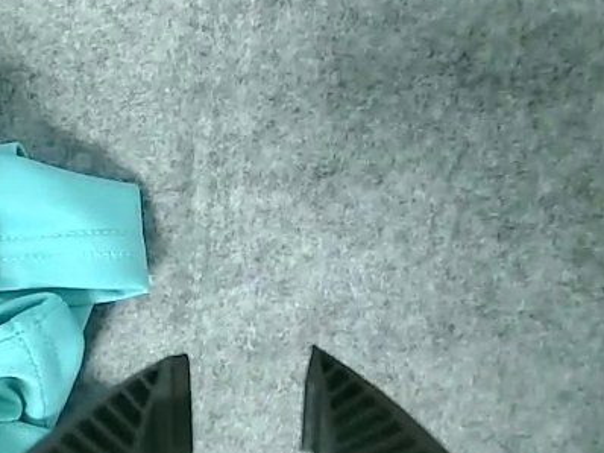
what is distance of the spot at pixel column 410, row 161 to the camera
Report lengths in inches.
8.6 inches from the camera.

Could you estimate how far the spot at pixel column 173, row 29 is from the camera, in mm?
Around 206 millimetres.

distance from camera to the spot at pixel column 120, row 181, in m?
That's 0.208 metres.

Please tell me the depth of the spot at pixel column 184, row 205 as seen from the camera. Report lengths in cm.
Somewhere near 21.6 centimetres.

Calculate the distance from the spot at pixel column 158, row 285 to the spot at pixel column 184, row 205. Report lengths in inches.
~1.1 inches

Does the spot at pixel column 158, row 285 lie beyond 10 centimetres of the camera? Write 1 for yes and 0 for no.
1

